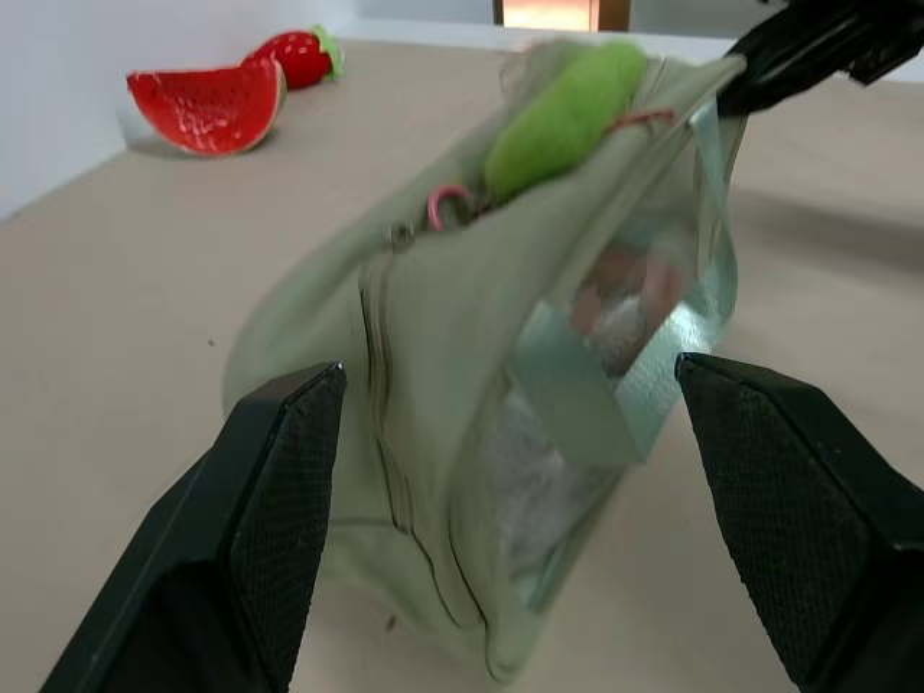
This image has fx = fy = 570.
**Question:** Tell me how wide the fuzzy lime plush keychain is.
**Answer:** 2.2 centimeters

